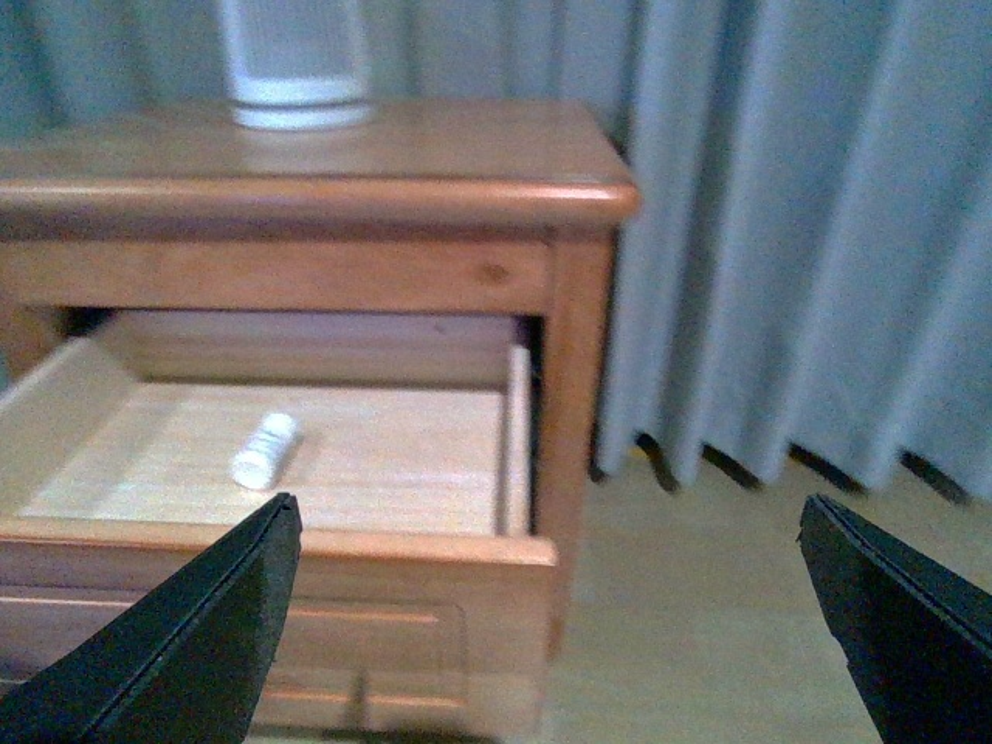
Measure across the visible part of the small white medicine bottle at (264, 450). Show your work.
Actual size: about 3.5 cm
Edges: (247, 439), (287, 465)
Size in the image = sqrt((287 - 247)^2 + (465 - 439)^2) = 48 px
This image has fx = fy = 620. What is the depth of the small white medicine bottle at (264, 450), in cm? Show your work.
Depth = focal length * actual size / size in the image = 620 * 3.5 / 48 = 45.2 cm
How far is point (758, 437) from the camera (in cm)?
85.2
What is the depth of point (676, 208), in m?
0.718
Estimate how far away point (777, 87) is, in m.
0.626
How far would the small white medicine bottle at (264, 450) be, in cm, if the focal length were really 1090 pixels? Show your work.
Depth = focal length * actual size / size in the image = 1090 * 3.5 / 48 = 79.5 cm
